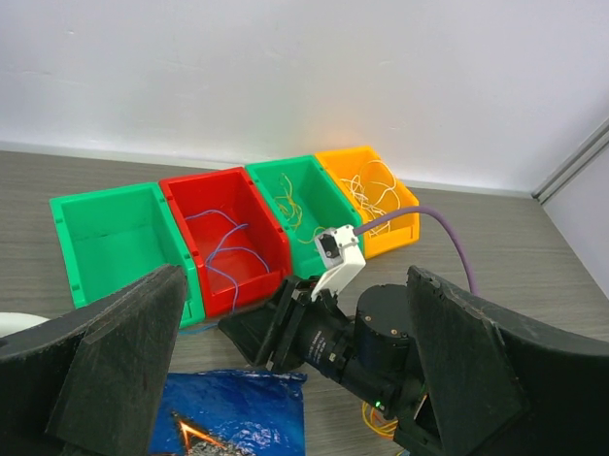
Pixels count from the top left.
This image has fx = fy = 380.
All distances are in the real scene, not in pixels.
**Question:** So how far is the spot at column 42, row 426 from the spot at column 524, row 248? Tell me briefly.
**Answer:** Around 0.81 m, point to point.

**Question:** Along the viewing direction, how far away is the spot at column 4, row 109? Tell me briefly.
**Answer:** About 0.54 m from the camera.

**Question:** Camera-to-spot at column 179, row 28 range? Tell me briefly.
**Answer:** About 0.50 m from the camera.

